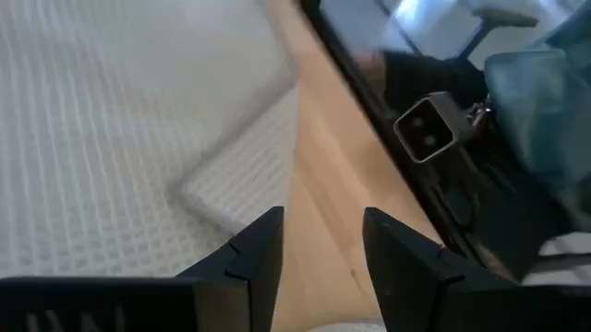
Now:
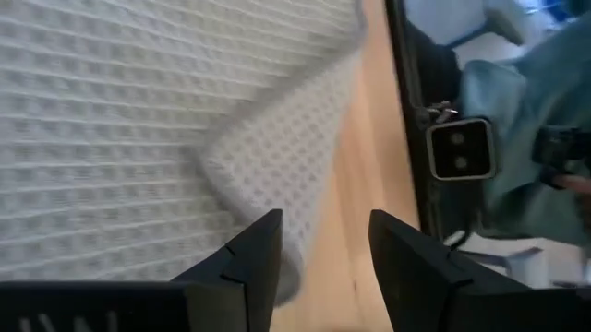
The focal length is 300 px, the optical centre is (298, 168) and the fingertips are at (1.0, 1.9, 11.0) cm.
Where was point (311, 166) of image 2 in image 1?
[271, 179]
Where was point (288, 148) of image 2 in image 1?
[248, 171]
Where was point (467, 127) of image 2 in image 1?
[423, 112]
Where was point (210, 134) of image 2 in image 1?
[181, 176]
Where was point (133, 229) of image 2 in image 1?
[139, 244]
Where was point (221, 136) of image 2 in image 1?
[191, 176]
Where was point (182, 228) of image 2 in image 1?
[175, 239]
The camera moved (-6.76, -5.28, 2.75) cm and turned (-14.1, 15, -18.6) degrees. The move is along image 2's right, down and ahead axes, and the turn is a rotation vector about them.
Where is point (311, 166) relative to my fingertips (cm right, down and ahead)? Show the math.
Match in image 1: (271, 179)
Lens distortion: small
With the camera's turn undone = (271, 179) rotated by (14.1, -15, 18.6) degrees = (197, 80)
Shift in x = 197 - 311 = -114 px
Pixels from centre = 197 - 298 = -101 px
Depth = (focal length * move right - pixels from centre * move ahead) / shift = (300 * (-6.76) - (-101) * 2.75) / (-114) = (-2028 - (-277.75)) / (-114) = -1750.25 / (-114) = 15.4 cm
Right of the camera = (x - centre x) * depth / focal length = (311 - 298) * 15.4 / 300 = 0.7 cm
Down from the camera = (y - centre y) * depth / focal length = (166 - 168) * 15.4 / 300 = -0.1 cm
Offset = (right, down, depth) - fingertips = (0.7, -0.1, 15.4) - (1.0, 1.9, 11.0) = (-0.3, -2.0, 4.4) cm
Would the fingertips close on that exact spot? no
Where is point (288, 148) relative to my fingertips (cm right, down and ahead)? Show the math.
Match in image 1: (248, 171)
Lens distortion: small
With the camera's turn undone = (248, 171) rotated by (14.1, -15, 18.6) degrees = (174, 62)
Shift in x = 174 - 288 = -114 px
Pixels from centre = 174 - 298 = -124 px
Depth = (focal length * move right - pixels from centre * move ahead) / shift = (300 * (-6.76) - (-124) * 2.75) / (-114) = (-2028 - (-341)) / (-114) = -1687 / (-114) = 14.8 cm
Right of the camera = (x - centre x) * depth / focal length = (288 - 298) * 14.8 / 300 = -0.5 cm
Down from the camera = (y - centre y) * depth / focal length = (148 - 168) * 14.8 / 300 = -1.0 cm
Offset = (right, down, depth) - fingertips = (-0.5, -1.0, 14.8) - (1.0, 1.9, 11.0) = (-1.5, -2.9, 3.8) cm
Would the fingertips close on that exact spot? no
